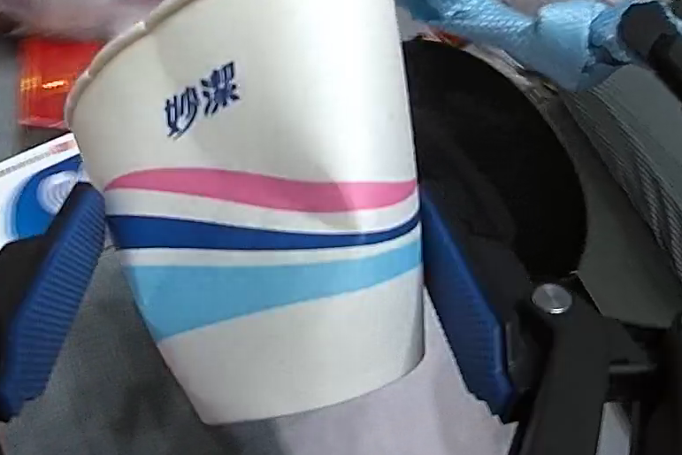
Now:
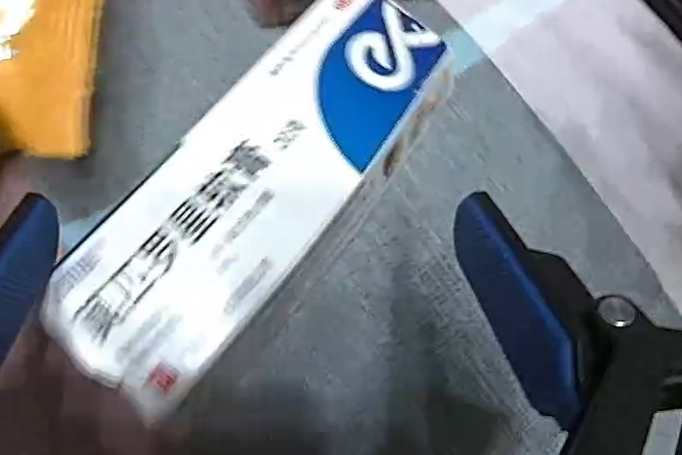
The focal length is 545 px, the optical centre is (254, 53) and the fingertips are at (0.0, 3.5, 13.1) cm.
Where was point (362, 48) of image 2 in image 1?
[55, 180]
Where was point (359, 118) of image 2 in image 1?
[32, 220]
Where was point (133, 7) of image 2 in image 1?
out of view
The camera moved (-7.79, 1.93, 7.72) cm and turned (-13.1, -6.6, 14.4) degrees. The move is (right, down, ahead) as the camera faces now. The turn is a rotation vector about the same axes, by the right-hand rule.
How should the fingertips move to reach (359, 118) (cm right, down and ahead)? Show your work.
Same point in image 1: (32, 220)
Lens distortion: too large to triangulate
Depth by eye ≈ 13.8 cm
Right of the camera = (x − centre x) × depth ÷ focal length = (359 − 254) × 13.8 ÷ 545 = 2.7 cm
Down from the camera = (y − centre y) × depth ÷ focal length = (118 − 53) × 13.8 ÷ 545 = 1.6 cm
From the fingertips = (right, down, depth) − fingertips = (2.7, 1.6, 13.8) − (0.0, 3.5, 13.1) = (2.7, -1.9, 0.7) cm
Between the fingers? maybe
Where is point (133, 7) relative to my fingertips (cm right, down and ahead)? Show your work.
Same point in image 1: out of view, so can't triangulate
Depth by eye ≈ 17.6 cm
Right of the camera = (x − centre x) × depth ÷ focal length = (133 − 254) × 17.6 ÷ 545 = -3.9 cm
Down from the camera = (y − centre y) × depth ÷ focal length = (7 − 53) × 17.6 ÷ 545 = -1.5 cm
From the fingertips = (right, down, depth) − fingertips = (-3.9, -1.5, 17.6) − (0.0, 3.5, 13.1) = (-3.9, -5.0, 4.5) cm
Between the fingers? no
